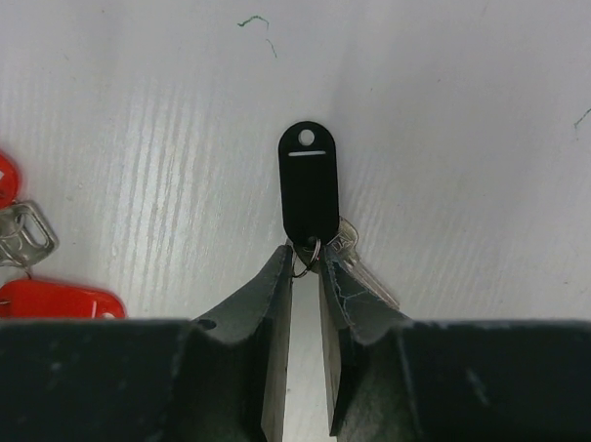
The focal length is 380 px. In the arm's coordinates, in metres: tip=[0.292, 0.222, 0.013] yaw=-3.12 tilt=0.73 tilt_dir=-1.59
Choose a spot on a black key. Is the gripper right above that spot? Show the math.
Black key: pixel (309, 183)
Spot straight below the gripper: (305, 251)
Error right in the image: about 0.002 m
Error up in the image: about 0.026 m
Image right, in the arm's axes = (cos(yaw), sin(yaw)) = (cos(-3.12), sin(-3.12)) = (-1.000, -0.022)
Image up, in the arm's axes = (-sin(yaw), cos(yaw)) = (0.022, -1.000)
Move = error right * image right + error up * image up = 0.002 * (-1.000, -0.022) + 0.026 * (0.022, -1.000) = (-0.001, -0.026) m
Target = tip + move = (0.292, 0.222) + (-0.001, -0.026) = (0.291, 0.196) m
Distance to move = sqrt((-0.001)^2 + (-0.026)^2) = 0.026 m
Lined up (within 0.02 m)? 0.026 >= 0.02, so no
